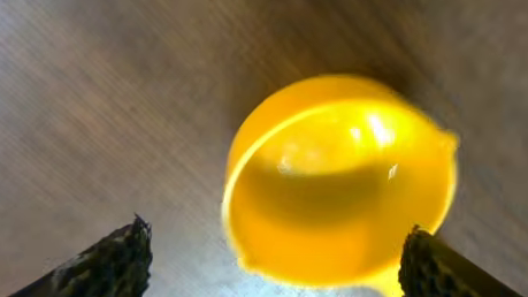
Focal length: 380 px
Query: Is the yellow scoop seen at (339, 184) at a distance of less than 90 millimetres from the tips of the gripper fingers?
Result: Yes
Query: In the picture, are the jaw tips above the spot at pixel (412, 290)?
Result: Yes
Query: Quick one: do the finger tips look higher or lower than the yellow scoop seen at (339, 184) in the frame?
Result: Lower
